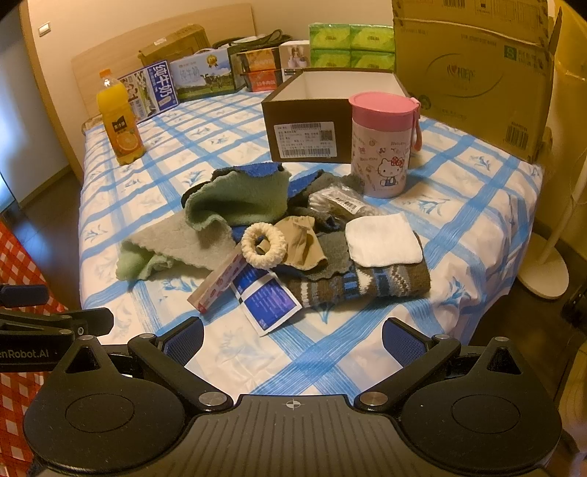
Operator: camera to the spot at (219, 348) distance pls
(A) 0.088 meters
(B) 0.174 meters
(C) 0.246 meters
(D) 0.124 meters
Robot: C
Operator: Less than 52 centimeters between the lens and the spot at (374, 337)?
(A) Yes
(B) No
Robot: A
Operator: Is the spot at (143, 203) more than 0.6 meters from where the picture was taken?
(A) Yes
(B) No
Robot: B
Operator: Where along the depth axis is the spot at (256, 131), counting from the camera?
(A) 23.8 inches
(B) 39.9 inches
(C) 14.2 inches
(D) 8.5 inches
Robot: A
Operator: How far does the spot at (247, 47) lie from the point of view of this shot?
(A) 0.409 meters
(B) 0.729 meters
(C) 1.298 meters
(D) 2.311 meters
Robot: C
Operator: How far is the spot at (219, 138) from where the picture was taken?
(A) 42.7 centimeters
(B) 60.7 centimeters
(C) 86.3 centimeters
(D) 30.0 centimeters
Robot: B
